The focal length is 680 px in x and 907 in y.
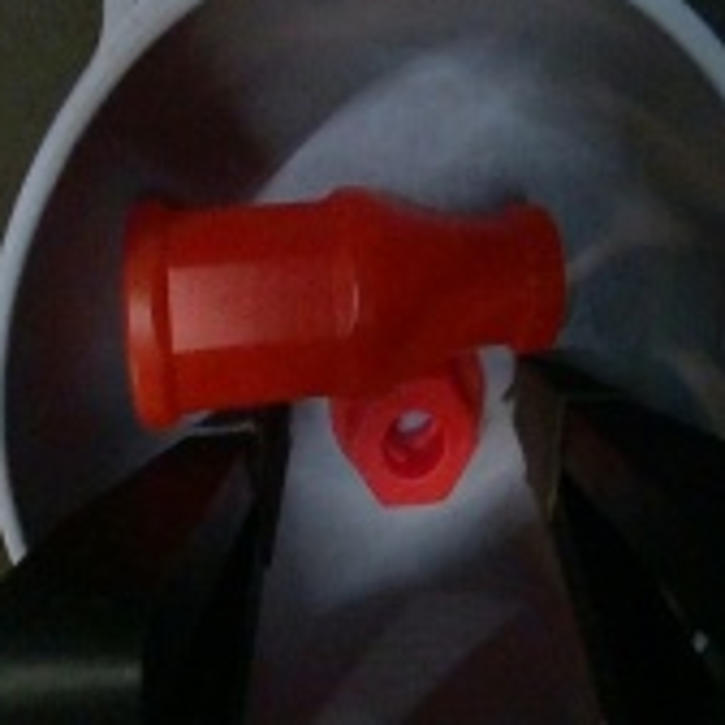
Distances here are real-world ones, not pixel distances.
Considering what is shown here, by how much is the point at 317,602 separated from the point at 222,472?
0.05 meters

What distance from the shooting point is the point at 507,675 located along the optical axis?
0.427ft

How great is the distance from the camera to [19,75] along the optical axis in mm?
127

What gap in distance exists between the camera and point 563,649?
128mm

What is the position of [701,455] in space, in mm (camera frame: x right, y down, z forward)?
(47, 10, 95)

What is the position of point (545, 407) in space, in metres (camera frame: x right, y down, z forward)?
(0.034, 0.006, 0.127)

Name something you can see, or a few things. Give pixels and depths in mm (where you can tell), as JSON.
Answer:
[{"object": "red bolt", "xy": [325, 299], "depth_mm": 89}, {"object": "grey bowl", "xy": [701, 153]}]

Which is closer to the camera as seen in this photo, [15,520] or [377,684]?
[15,520]

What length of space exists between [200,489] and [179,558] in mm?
15

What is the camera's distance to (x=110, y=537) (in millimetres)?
86

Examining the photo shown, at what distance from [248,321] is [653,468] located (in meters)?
0.06

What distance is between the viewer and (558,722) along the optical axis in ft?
0.40

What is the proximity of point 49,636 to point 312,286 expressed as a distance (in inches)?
1.68

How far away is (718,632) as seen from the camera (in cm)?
7.6

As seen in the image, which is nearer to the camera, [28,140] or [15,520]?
[15,520]

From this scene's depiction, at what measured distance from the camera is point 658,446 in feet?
0.32

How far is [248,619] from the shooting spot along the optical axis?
0.381ft
